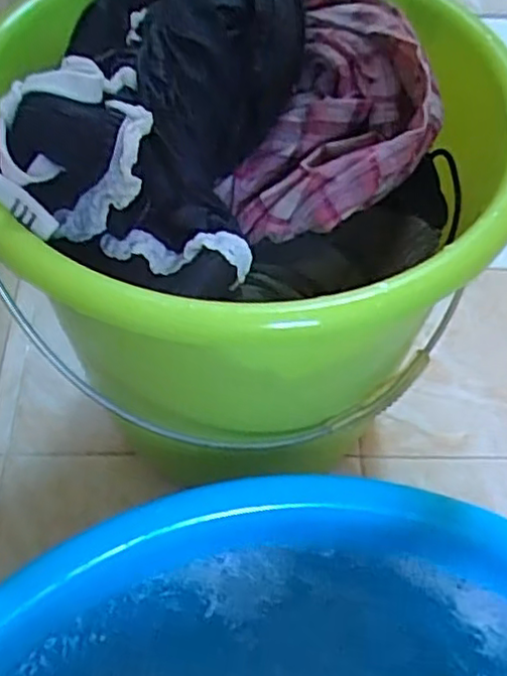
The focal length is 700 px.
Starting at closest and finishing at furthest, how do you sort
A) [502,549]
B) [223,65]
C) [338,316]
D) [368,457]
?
[338,316]
[223,65]
[502,549]
[368,457]

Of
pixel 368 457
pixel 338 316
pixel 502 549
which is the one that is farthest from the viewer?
pixel 368 457

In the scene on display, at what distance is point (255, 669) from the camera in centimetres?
38.6

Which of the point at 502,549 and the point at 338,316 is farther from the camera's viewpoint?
the point at 502,549

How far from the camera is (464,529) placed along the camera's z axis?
39.7 cm

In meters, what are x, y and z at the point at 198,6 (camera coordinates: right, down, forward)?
(-0.028, -0.166, 0.356)

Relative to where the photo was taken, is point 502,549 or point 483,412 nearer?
point 502,549

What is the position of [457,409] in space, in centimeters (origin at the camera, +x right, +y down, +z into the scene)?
(18.1, 6.4, 62.4)

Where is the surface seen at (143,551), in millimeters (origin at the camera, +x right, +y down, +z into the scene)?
(-63, 123, 400)

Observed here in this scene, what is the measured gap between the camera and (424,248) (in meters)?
0.396

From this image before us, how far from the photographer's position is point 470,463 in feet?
1.962

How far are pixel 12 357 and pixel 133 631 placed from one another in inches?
11.84

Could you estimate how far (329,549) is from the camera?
0.410 metres

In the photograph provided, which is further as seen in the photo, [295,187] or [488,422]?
[488,422]

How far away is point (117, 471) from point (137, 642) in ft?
0.705

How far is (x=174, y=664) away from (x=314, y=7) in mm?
382

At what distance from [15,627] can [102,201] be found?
230 millimetres

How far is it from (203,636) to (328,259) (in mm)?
223

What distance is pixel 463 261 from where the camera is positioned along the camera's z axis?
12.86 inches

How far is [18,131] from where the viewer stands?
32.6 cm

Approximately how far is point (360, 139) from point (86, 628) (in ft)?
1.002

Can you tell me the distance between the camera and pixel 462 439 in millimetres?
607

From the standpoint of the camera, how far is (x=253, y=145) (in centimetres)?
39.1
